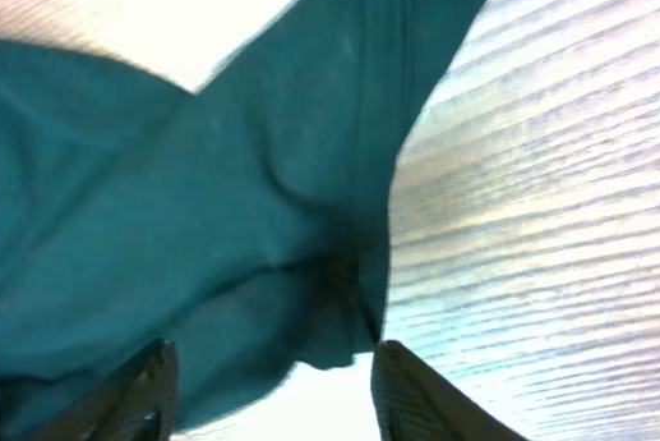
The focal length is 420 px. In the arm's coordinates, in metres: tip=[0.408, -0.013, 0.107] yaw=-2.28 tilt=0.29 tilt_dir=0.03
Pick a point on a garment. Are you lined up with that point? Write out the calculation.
Garment: at (111, 211)
Spot straight below the gripper: (321, 230)
Gap right in the picture ≈ -0.116 m
Gap up in the picture ≈ 0.003 m
Picture right, in the arm's axes = (cos(yaw), sin(yaw)) = (cos(-2.28), sin(-2.28)) = (-0.651, -0.759)
Picture up, in the arm's axes = (-sin(yaw), cos(yaw)) = (0.759, -0.651)
Move = gap right * picture right + gap up * picture up = -0.116 * (-0.651, -0.759) + 0.003 * (0.759, -0.651) = (0.078, 0.086) m
Goal = tip + move = (0.408, -0.013) + (0.078, 0.086) = (0.486, 0.073) m
Distance to move = sqrt(0.078^2 + 0.086^2) = 0.116 m
Lined up (within 0.02 m)? 0.116 >= 0.02, so no
